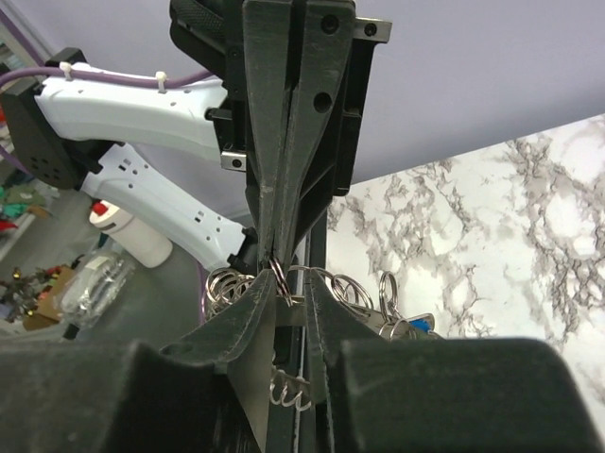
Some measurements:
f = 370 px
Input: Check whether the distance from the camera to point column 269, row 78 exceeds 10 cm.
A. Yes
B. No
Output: A.
